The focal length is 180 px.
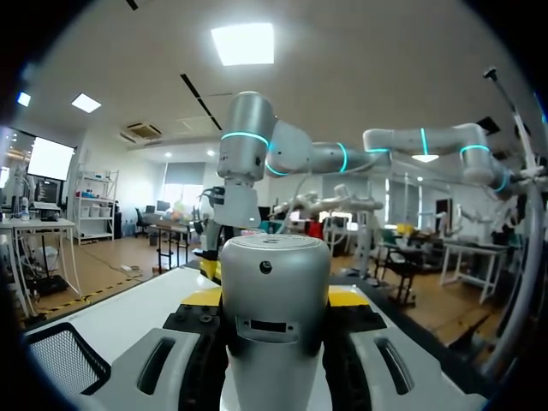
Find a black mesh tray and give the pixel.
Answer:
[64,364]

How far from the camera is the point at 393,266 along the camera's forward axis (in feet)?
6.716

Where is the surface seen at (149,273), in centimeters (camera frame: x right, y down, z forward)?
(-185.0, 88.9, 201.8)

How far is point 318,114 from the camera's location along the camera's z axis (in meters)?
2.586

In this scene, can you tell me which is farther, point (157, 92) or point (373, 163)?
point (157, 92)

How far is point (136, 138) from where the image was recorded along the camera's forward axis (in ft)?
10.631

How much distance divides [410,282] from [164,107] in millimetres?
4429

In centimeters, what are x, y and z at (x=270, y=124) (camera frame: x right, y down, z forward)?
(-1.7, -18.0, 34.4)

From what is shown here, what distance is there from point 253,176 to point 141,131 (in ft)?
14.336

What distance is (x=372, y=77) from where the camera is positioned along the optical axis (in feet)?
4.864

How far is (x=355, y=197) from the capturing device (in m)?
1.852

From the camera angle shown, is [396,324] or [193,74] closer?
[396,324]

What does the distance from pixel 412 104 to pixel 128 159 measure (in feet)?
21.280

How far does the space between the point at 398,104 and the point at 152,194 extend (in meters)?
6.654

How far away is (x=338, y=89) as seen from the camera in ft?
6.173

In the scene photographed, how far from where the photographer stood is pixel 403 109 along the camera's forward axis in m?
1.874

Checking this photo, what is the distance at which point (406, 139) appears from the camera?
1.544 feet

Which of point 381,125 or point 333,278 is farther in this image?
point 381,125
